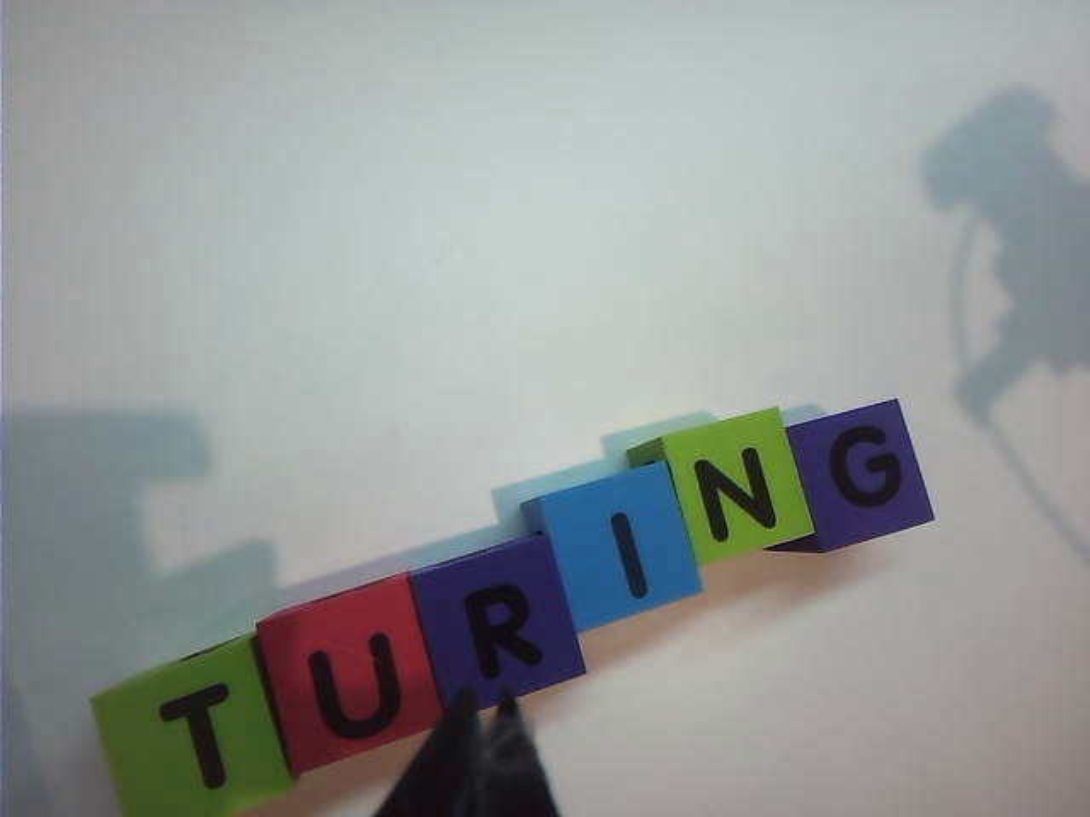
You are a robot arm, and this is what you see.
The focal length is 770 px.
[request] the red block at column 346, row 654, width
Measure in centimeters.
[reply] approx. 5.0 cm
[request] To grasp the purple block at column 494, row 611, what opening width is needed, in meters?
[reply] approx. 0.050 m
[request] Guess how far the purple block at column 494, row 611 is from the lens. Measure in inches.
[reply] approx. 10.5 in
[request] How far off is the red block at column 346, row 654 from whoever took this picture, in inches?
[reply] approx. 10.2 in
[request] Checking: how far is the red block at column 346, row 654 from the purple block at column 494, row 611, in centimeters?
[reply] approx. 5.1 cm
